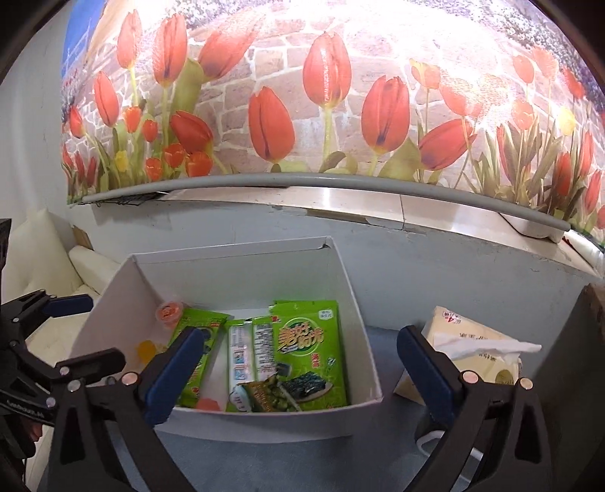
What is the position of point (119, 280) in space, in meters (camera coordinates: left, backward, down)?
(0.239, -0.242, 0.026)

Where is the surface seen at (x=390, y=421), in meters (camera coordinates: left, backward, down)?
(-0.102, -0.200, 0.179)

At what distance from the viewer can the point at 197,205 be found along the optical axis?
0.400 meters

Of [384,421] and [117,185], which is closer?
[384,421]

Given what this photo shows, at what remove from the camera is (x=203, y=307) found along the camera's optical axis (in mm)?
334

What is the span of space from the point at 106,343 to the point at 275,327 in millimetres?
212

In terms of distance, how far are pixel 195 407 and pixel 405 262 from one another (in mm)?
342

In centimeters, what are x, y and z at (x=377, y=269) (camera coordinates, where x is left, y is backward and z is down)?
(-12.1, -34.5, 1.3)

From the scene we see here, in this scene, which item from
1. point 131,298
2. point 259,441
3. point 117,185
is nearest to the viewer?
point 259,441

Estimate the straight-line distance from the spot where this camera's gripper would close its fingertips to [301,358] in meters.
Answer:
0.119

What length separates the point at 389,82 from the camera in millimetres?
190

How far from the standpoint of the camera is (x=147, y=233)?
19.95 inches

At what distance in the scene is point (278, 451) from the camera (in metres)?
0.183

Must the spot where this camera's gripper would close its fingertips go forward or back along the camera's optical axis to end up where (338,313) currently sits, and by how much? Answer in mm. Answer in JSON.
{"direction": "forward", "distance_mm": 129}

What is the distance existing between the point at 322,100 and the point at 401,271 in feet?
0.871

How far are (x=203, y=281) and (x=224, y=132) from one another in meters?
0.211

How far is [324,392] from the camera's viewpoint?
0.690 feet

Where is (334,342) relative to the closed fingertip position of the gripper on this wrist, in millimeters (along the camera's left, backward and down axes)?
(-37, -107, 50)

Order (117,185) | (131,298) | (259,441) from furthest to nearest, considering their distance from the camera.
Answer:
(117,185) → (131,298) → (259,441)

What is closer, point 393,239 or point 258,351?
point 258,351

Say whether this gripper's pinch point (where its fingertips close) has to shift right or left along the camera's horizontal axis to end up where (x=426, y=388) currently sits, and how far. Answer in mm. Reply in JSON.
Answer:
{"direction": "right", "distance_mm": 49}

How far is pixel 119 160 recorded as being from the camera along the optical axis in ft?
1.106

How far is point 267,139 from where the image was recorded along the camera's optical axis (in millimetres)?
271

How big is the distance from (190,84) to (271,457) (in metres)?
0.476

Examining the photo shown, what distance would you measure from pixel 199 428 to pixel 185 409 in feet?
0.195

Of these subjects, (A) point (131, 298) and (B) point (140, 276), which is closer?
(A) point (131, 298)

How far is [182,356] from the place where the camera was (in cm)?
8.3
